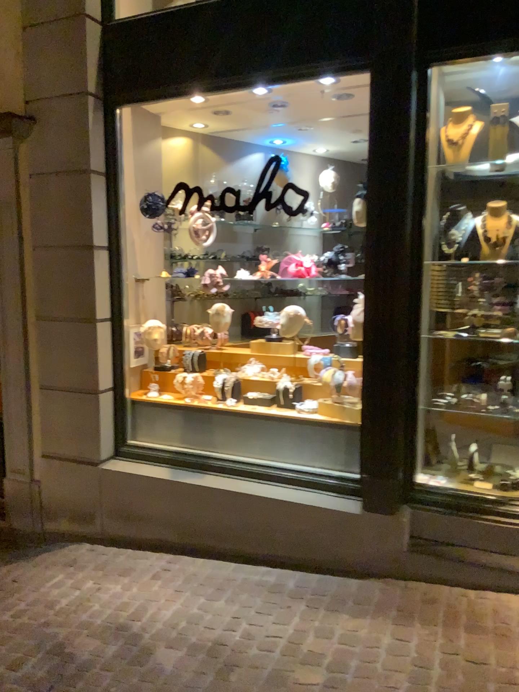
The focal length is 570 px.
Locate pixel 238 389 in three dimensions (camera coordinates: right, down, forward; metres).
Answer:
(-0.14, 0.35, 3.93)

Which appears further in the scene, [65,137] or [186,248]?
[186,248]

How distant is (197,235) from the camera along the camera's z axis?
158 inches

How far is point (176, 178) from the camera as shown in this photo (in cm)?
466

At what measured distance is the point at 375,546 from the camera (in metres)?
3.11

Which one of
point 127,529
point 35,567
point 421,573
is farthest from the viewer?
point 127,529

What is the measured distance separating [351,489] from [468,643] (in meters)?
1.05

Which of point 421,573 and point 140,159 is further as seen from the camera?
point 140,159

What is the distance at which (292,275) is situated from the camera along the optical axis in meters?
3.81

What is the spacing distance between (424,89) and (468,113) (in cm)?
38

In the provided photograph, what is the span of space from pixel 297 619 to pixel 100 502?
1740 millimetres

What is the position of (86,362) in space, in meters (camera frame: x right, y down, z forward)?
(-1.15, 0.16, 3.84)

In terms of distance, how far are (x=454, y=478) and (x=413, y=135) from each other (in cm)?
194

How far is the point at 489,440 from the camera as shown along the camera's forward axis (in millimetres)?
3518

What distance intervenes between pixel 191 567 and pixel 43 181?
8.68ft

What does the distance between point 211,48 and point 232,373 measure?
6.90 feet

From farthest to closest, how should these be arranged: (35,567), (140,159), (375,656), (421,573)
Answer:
(140,159) > (35,567) > (421,573) > (375,656)

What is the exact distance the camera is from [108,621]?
2836mm

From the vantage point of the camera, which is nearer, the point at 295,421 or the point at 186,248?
the point at 295,421

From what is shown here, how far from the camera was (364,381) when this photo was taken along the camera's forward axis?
3.08 meters

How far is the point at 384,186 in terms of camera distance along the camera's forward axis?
2.93 metres

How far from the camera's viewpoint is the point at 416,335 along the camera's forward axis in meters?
3.17

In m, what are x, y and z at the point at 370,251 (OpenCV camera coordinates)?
(0.59, -0.46, 3.00)
